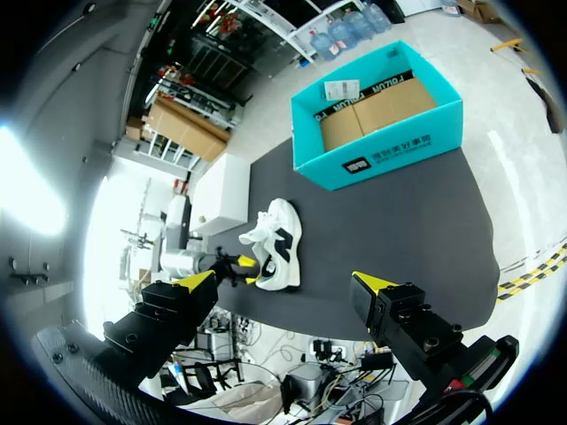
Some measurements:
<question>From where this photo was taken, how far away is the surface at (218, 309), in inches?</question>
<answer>79.0 inches from the camera.</answer>
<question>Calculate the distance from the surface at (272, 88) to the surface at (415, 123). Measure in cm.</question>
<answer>The distance is about 316.0 centimetres.</answer>
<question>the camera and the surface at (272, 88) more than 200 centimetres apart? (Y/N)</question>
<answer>Y</answer>
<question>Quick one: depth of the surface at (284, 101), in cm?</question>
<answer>It's 233.1 centimetres away.</answer>
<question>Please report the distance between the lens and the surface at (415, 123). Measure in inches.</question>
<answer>Approximately 9.9 inches.</answer>
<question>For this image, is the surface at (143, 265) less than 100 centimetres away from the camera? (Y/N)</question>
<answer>N</answer>
